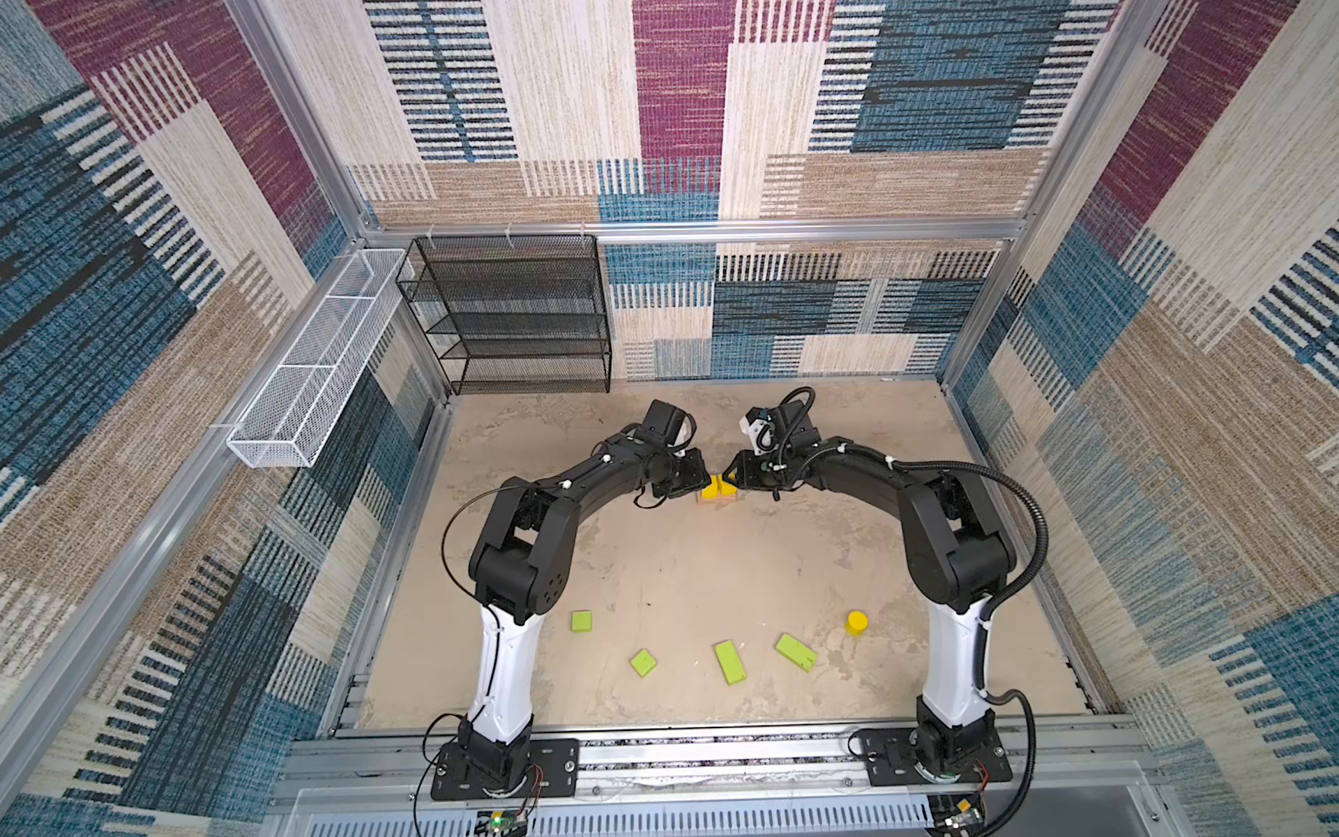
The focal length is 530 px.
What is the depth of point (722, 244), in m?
1.009
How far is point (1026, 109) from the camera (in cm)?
82.5
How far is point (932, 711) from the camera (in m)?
0.664
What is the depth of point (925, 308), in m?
1.133
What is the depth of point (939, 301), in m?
1.113
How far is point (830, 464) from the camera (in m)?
0.725
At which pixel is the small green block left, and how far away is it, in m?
(581, 621), 0.873 m
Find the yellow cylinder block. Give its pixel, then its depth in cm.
(858, 621), 86.1 cm
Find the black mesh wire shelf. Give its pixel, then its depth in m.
(500, 314), 1.122 m
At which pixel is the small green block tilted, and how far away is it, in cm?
(642, 662), 83.4 cm
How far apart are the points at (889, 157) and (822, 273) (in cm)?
23.5
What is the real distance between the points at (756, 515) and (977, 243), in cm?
66.7
